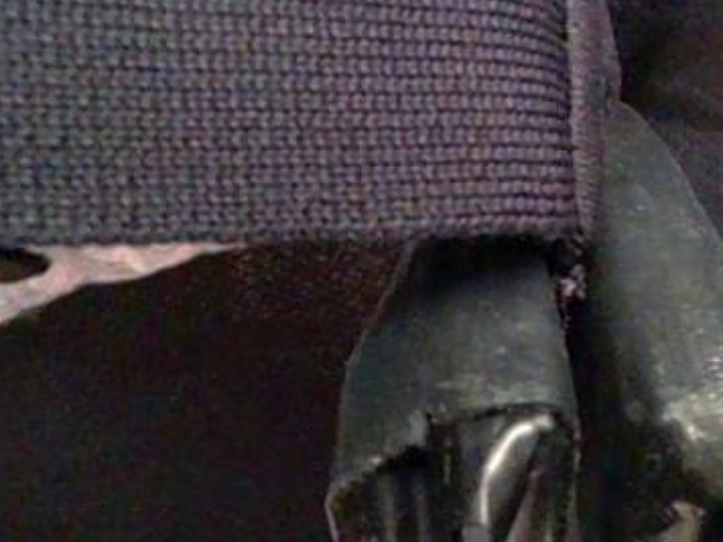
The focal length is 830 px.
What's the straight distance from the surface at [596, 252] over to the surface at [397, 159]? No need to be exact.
Close to 19 millimeters.
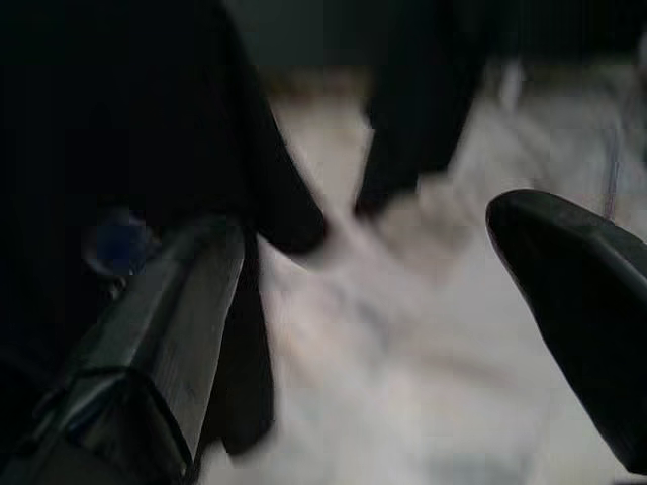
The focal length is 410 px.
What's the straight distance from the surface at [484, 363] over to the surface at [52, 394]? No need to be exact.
Close to 880 millimeters.
